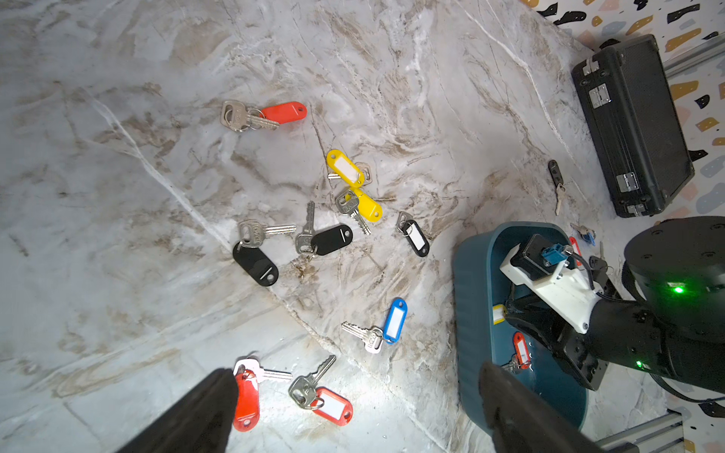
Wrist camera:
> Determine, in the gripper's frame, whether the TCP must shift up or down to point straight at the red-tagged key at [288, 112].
up
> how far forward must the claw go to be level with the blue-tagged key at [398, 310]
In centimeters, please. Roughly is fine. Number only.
16
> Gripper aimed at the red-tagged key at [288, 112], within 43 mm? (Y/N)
N.
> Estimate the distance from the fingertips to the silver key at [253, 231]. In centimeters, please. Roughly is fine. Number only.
18
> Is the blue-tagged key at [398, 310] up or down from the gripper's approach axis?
down
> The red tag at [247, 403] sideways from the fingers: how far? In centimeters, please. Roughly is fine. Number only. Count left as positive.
10
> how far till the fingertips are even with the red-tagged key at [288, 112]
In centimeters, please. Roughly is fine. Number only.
22
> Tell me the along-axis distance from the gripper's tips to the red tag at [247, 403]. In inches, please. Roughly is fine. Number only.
3
